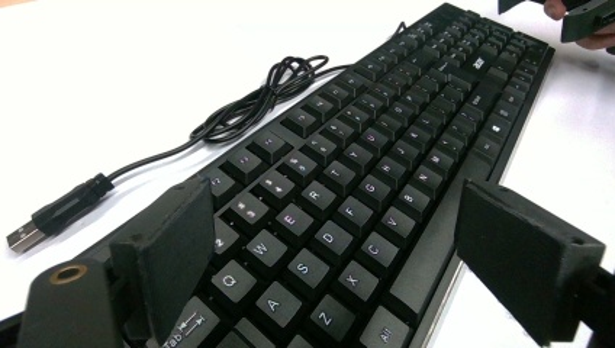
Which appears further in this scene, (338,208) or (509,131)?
(509,131)

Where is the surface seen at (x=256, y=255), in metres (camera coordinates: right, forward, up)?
(-0.022, 0.132, -0.034)

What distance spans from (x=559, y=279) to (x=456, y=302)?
0.10 meters

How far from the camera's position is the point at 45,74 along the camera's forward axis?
0.725 feet

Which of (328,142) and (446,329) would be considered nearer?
(446,329)

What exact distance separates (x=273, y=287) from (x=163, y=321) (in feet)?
0.20

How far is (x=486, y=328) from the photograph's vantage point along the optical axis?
5.65 inches

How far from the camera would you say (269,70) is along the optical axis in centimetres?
26.1

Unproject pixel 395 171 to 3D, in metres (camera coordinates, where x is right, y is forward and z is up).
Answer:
(0.049, 0.175, 0.001)

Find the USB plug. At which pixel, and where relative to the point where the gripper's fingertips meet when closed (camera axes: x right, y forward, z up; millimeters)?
(63, 210), offset (-123, 32, -10)

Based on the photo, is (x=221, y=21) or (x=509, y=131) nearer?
(x=509, y=131)

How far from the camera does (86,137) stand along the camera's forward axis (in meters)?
0.19

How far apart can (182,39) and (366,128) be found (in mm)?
188

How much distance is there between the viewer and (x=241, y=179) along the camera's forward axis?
159mm

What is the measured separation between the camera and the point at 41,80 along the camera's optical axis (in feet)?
0.71

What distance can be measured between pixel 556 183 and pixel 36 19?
1.407 feet

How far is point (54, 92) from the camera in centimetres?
21.1

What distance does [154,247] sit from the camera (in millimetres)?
63
